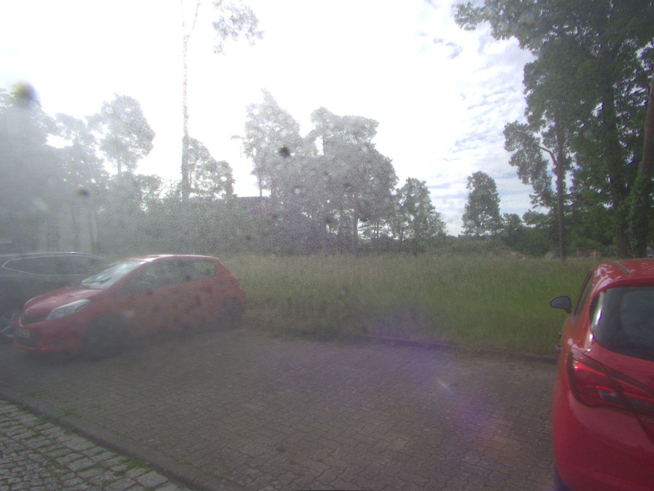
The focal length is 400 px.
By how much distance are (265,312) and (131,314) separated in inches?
122

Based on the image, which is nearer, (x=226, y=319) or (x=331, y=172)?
(x=226, y=319)

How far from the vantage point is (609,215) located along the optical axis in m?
22.8

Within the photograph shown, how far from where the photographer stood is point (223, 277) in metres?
8.06

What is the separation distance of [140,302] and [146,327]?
1.37 feet

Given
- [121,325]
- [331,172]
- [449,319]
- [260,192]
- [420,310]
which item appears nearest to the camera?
[121,325]

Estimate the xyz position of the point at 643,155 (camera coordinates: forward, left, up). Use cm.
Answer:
(2029, -1605, 438)

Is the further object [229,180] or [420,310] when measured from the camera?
[229,180]

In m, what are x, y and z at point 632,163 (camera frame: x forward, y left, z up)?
(22.34, -17.03, 4.40)

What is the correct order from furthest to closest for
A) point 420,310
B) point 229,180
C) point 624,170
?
point 229,180, point 624,170, point 420,310

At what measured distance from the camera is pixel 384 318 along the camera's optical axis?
725cm

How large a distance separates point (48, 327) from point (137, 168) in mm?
65962

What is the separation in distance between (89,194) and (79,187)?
7.49 metres

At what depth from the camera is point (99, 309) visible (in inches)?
235

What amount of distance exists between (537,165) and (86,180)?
235ft

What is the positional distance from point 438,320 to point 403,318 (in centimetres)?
82

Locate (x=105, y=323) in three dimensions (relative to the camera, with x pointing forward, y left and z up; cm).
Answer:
(599, 330, -112)

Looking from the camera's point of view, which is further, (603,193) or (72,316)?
(603,193)

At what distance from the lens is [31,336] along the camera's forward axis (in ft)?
18.9

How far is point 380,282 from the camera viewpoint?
794cm

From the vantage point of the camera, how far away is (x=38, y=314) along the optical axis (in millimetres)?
5820

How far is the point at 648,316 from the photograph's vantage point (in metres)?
2.17

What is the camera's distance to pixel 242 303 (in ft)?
27.4
